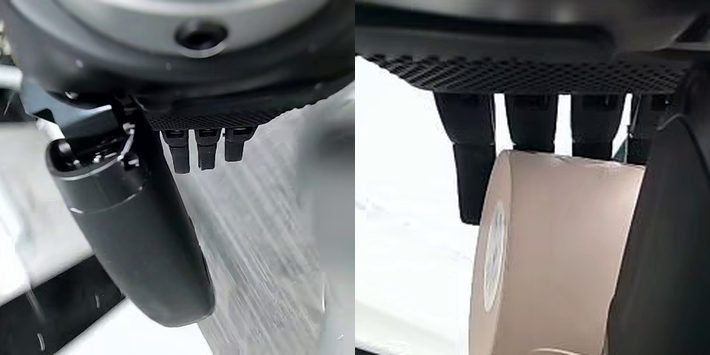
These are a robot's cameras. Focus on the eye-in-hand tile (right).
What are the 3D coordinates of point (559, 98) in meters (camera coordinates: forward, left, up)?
(0.147, -0.009, 0.027)

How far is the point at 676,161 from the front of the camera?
2.54 inches

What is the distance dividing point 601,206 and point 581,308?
3.1cm

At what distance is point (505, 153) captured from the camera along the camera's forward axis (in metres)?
0.139

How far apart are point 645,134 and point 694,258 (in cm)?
8.8

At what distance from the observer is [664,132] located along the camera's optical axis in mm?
70

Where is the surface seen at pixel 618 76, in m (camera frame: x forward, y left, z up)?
(0.091, -0.018, 0.021)

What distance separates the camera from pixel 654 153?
0.237 feet

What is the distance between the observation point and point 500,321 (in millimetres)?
122

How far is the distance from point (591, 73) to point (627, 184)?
55 mm

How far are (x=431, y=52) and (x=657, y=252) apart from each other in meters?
0.046

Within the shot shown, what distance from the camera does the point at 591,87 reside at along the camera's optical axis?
0.098 m

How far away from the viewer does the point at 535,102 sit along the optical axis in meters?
0.134

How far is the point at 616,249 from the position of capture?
12.8cm

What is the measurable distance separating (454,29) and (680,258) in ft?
0.149

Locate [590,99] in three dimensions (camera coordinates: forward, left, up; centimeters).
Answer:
(13.3, -1.8, 2.4)

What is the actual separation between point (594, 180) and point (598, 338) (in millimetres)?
47

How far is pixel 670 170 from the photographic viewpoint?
0.217 feet
